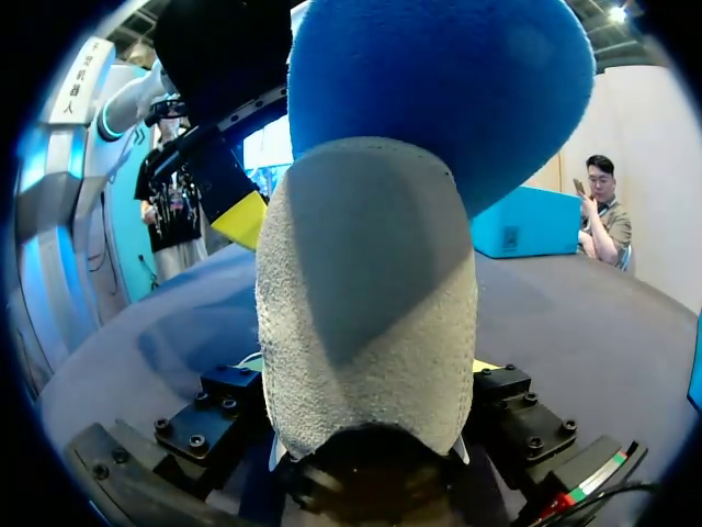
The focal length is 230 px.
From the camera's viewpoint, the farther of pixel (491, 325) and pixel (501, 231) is pixel (501, 231).
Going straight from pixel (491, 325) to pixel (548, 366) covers 7.2 centimetres.
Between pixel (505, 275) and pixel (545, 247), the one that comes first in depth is pixel (505, 275).
